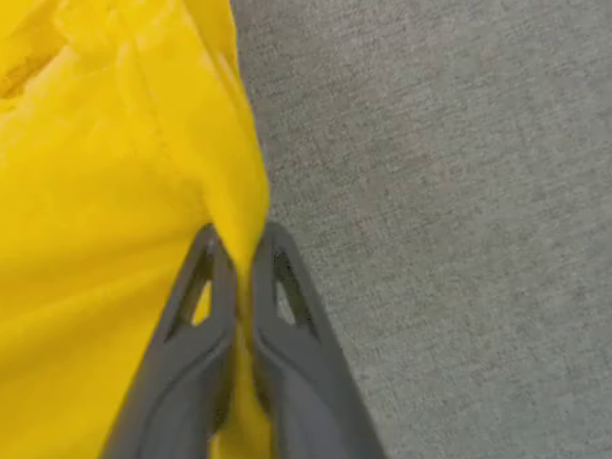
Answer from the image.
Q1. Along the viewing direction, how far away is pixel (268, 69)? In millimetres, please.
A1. 156mm

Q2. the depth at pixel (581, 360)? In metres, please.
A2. 0.159m

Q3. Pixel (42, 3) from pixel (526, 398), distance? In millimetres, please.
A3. 150mm

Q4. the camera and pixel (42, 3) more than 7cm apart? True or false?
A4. true

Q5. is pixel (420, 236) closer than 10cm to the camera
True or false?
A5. false

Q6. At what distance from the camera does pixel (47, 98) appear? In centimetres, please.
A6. 13.7cm

